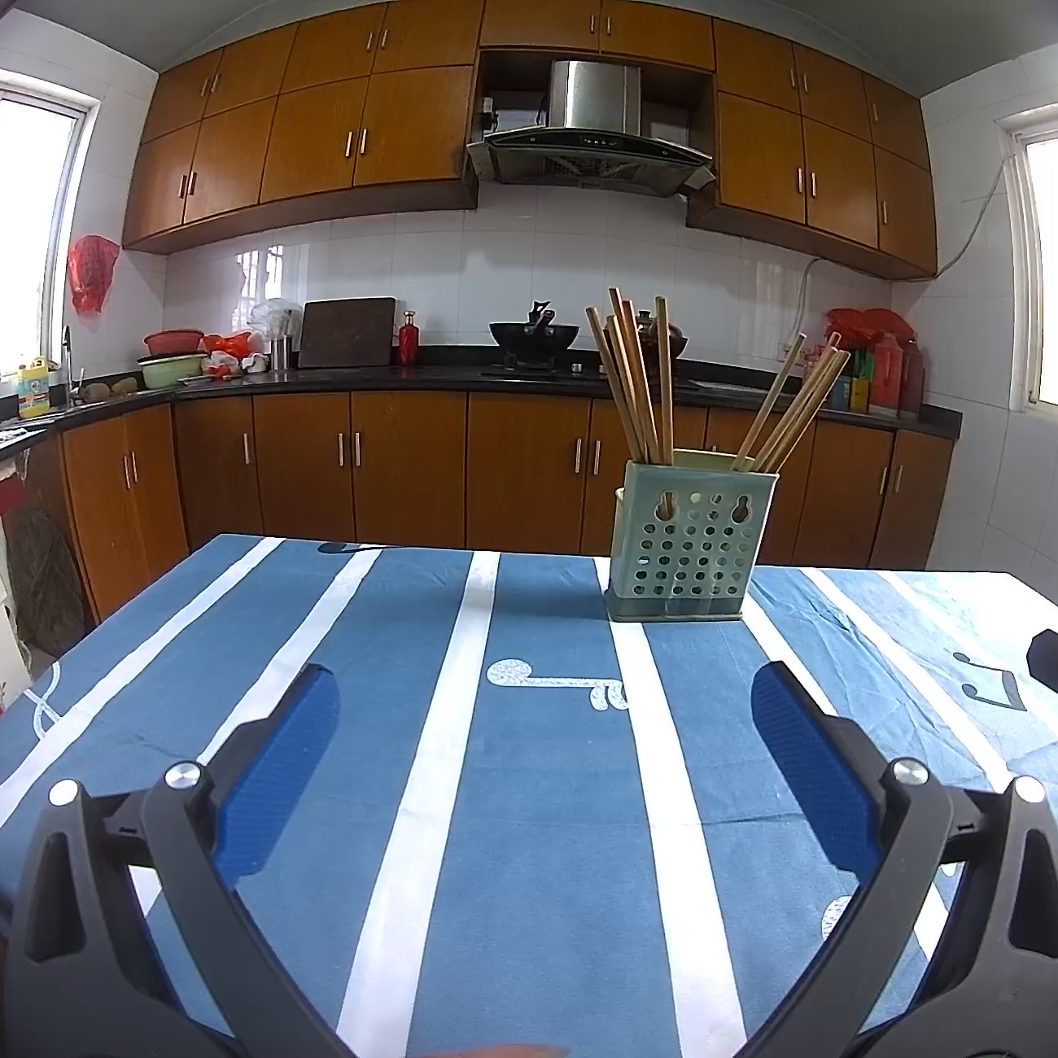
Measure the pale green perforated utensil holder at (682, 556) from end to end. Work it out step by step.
Actual span ≈ 15.8 cm
Edges: (681, 620), (702, 451)
Apparent span = √((702 - 681)² + (620 - 451)²) = 170 px
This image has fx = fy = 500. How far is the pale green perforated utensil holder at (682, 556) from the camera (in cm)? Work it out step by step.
Depth = focal length × actual span / apparent span = 500 × 15.8 / 170 = 46.5 cm
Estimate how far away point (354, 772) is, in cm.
24.9
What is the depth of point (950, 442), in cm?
156.8
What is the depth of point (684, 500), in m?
0.40
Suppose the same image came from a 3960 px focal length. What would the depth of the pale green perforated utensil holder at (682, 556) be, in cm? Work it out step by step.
Depth = focal length × actual span / apparent span = 3960 × 15.8 / 170 = 368.0 cm
